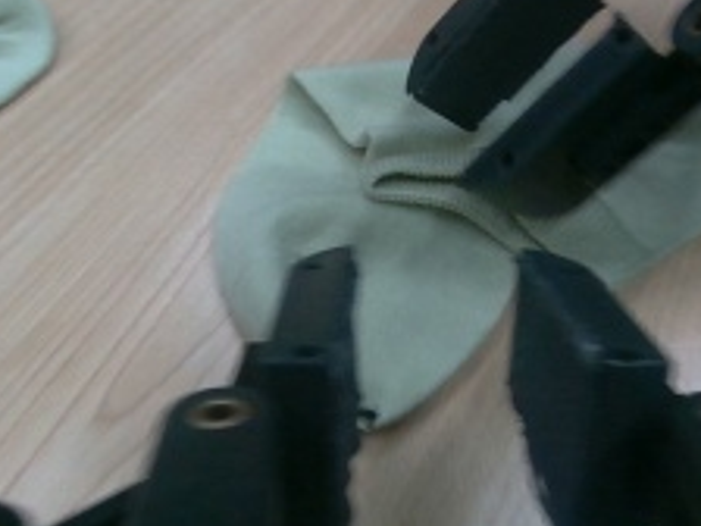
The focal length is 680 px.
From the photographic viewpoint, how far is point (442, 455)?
0.13 metres

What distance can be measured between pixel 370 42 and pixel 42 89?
97mm

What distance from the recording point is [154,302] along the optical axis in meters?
0.15

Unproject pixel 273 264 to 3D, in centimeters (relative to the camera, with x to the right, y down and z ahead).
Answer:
(-1.7, 0.0, 14.9)

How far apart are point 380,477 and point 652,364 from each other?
0.243 feet

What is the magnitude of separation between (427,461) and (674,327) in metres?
0.06

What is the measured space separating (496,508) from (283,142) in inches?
4.17

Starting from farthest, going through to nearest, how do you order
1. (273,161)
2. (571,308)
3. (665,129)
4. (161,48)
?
1. (161,48)
2. (273,161)
3. (665,129)
4. (571,308)

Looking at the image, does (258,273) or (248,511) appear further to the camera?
(258,273)

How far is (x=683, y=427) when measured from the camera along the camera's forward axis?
0.06m

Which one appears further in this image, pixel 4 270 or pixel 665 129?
pixel 4 270

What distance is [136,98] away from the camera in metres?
0.20

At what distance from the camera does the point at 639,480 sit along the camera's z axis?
6.7 centimetres

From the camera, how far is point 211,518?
55 mm

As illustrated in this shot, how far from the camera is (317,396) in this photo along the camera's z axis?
71mm

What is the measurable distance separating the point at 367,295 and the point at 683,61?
0.07 meters

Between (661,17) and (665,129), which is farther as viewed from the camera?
(661,17)

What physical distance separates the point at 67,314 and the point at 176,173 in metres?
0.05

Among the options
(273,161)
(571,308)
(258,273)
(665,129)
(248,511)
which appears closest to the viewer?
(248,511)

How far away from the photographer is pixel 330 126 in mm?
178

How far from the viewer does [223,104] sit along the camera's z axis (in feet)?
0.63

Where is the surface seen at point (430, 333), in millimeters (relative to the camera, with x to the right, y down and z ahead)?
(16, 15, 139)

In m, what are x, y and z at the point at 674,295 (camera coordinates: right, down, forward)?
(0.074, 0.008, 0.153)
